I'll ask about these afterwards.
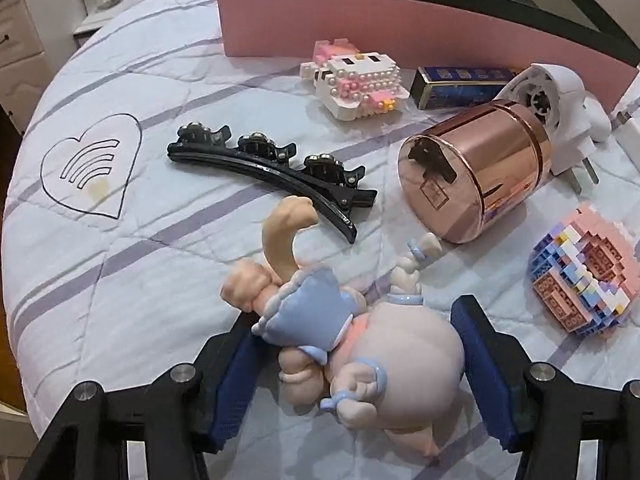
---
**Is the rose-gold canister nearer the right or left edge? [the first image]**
right

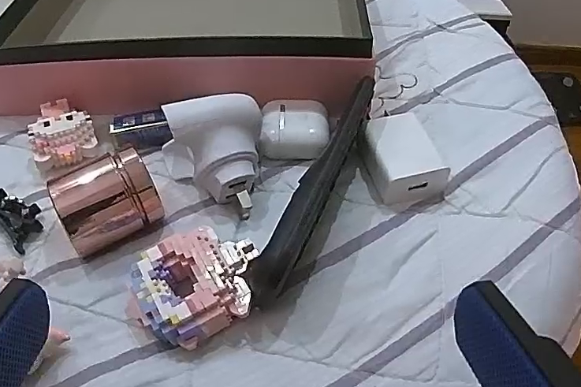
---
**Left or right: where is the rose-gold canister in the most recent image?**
left

